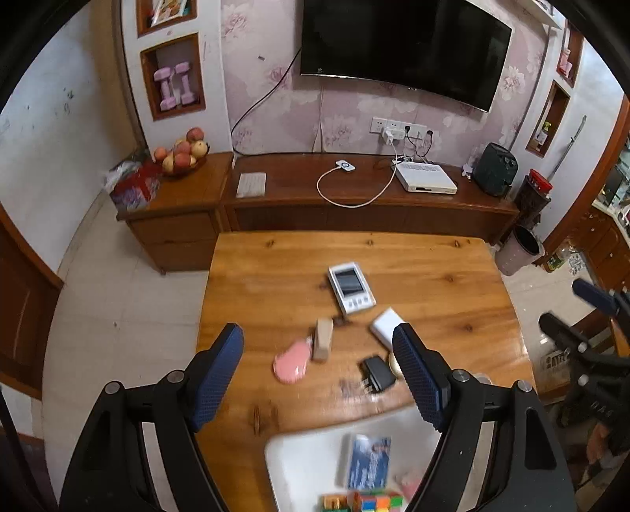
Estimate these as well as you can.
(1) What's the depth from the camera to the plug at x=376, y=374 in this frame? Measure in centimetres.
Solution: ~31.4 cm
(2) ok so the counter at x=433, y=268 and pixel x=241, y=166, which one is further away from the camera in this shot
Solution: pixel x=241, y=166
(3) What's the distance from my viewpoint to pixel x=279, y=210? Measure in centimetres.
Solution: ~103.0 cm
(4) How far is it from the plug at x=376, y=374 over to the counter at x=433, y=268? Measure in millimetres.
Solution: ~264 mm
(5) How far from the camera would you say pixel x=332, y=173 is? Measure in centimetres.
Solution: ~110.9 cm
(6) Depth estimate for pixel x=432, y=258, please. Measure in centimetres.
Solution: ~47.6 cm
